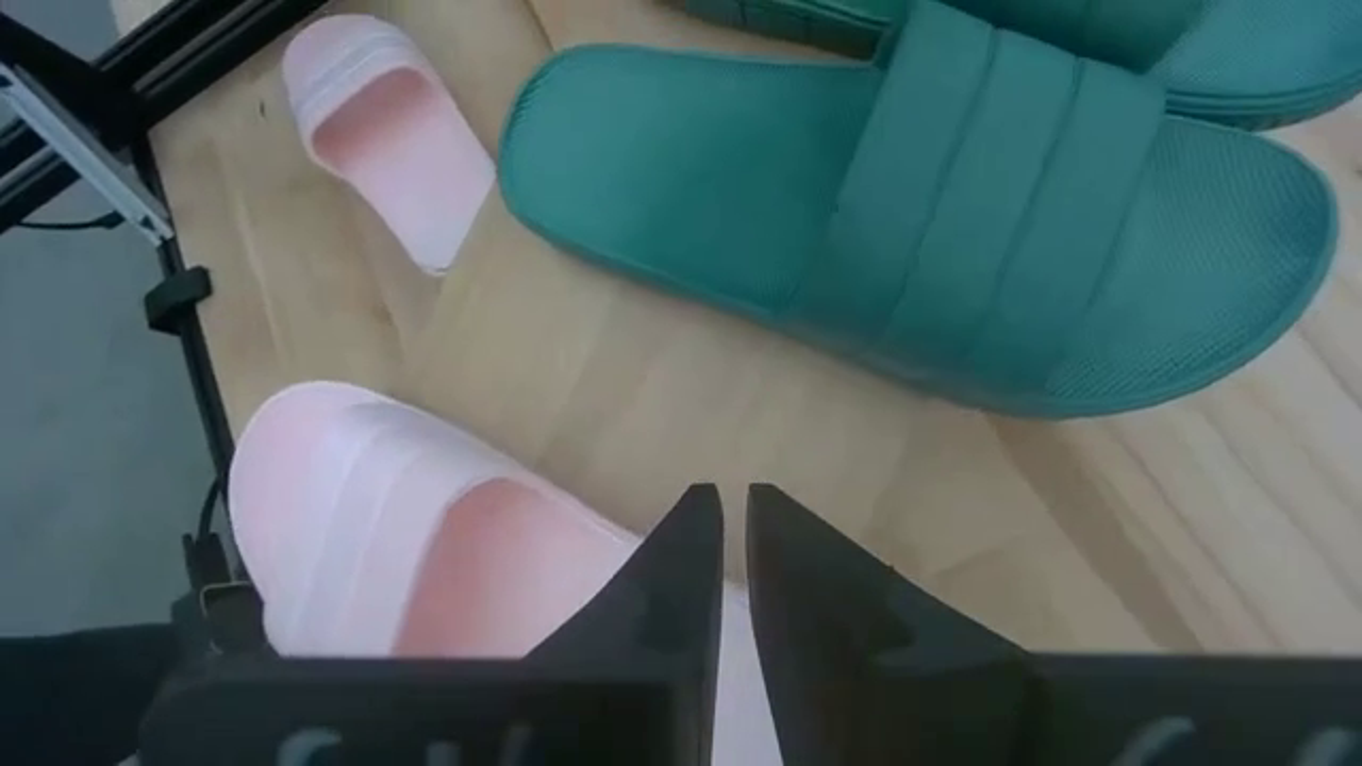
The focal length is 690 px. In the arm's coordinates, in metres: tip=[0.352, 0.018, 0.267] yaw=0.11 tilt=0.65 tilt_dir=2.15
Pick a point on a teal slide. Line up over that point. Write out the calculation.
Teal slide: pixel (958, 194)
Where the gripper would land: (863, 525)
Error right in the picture ≈ 0.042 m
Error up in the picture ≈ 0.084 m
Picture right, in the arm's axes = (cos(yaw), sin(yaw)) = (cos(0.11), sin(0.11)) = (0.994, 0.110)
Picture up, in the arm's axes = (-sin(yaw), cos(yaw)) = (-0.110, 0.994)
Move = error right × picture right + error up × picture up = 0.042 × (0.994, 0.110) + 0.084 × (-0.110, 0.994) = (0.033, 0.088) m
New position = tip + move = (0.352, 0.018) + (0.033, 0.088) = (0.385, 0.106) m
Distance to move = √(0.033² + 0.088²) = 0.094 m
Lined up before moving (within 0.02 m)? 0.094 ≥ 0.02, so no
